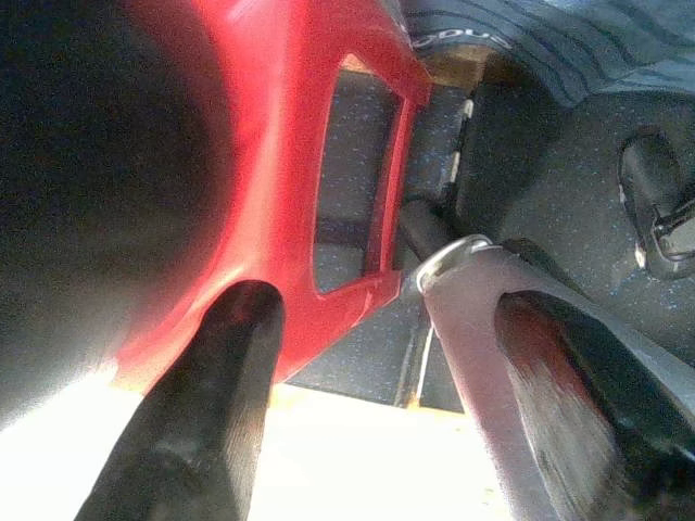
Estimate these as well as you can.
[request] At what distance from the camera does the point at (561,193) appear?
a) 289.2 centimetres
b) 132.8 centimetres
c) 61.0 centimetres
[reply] c) 61.0 centimetres
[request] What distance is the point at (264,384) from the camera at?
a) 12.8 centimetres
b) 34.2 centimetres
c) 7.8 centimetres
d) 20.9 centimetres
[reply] c) 7.8 centimetres
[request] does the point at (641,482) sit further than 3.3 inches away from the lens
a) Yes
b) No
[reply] b) No
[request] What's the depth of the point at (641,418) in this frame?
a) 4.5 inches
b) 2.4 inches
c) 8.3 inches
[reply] b) 2.4 inches
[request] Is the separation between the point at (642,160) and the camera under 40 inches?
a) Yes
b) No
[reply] a) Yes
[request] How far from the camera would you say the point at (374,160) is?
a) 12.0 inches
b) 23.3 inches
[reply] b) 23.3 inches
